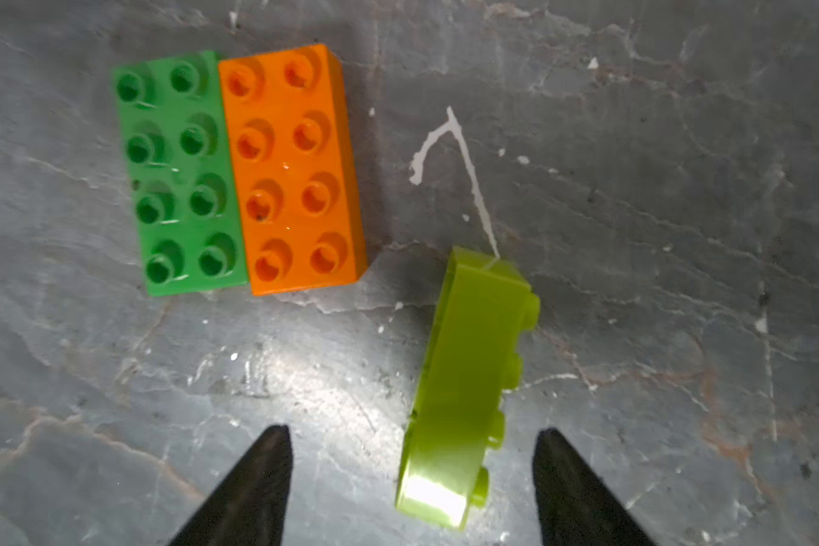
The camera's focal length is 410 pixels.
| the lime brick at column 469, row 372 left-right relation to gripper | right |
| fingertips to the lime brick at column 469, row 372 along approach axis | 14 millimetres |
